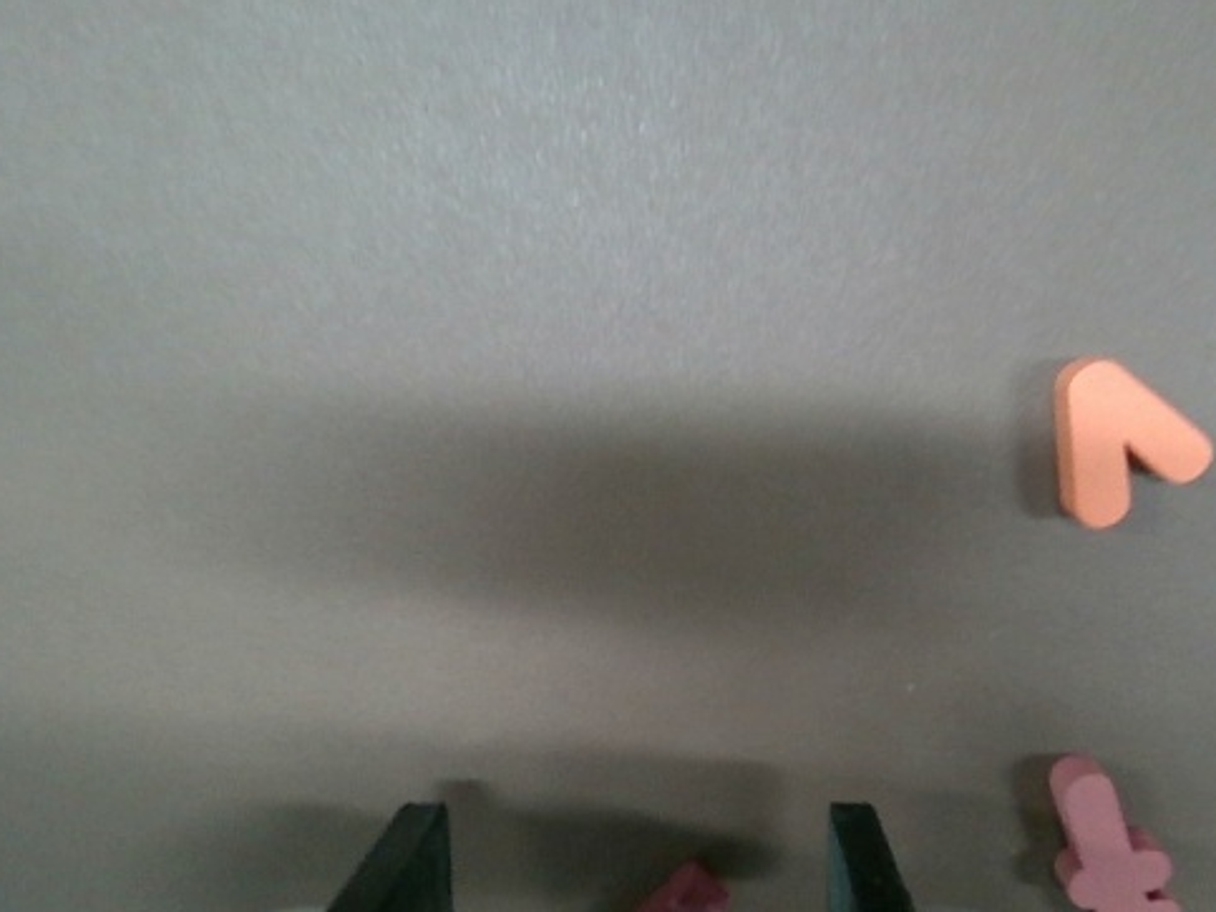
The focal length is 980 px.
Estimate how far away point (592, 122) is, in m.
0.145
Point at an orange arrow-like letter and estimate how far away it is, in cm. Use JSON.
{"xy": [1119, 439], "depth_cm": 14.8}
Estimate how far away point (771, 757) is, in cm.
16.2
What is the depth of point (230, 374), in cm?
15.0
